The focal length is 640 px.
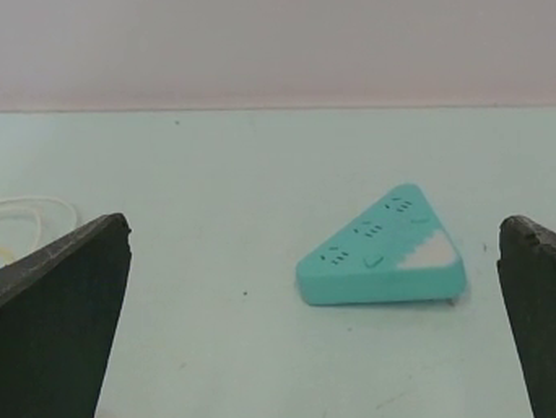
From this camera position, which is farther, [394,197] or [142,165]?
[142,165]

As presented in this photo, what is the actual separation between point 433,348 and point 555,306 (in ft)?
1.250

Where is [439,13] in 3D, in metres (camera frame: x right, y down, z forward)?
(0.178, -0.215, 0.676)

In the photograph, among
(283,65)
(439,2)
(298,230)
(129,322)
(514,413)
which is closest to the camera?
(514,413)

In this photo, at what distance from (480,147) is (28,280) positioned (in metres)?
0.610

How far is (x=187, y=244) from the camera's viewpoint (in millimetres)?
603

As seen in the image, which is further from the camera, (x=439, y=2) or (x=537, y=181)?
(x=439, y=2)

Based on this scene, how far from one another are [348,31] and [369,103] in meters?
0.096

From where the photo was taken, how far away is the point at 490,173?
62.2cm

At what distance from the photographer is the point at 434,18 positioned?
680mm

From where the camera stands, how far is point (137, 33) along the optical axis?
2.482 feet

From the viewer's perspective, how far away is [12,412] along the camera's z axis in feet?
0.326

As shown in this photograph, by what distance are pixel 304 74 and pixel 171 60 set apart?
6.46 inches

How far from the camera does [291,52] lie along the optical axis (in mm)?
737

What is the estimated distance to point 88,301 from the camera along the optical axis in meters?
0.129

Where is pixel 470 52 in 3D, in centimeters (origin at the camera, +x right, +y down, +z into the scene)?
(21.9, -17.7, 69.9)

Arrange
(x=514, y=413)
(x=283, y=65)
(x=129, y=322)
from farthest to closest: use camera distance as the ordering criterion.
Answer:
(x=283, y=65) → (x=129, y=322) → (x=514, y=413)

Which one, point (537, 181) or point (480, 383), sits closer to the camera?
point (480, 383)

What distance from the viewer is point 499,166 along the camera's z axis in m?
0.626

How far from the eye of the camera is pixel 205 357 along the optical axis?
19.80 inches

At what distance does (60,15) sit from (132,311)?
0.403 m

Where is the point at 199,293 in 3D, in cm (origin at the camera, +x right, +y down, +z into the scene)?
(-6.6, 7.1, 55.5)

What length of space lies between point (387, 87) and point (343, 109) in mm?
60
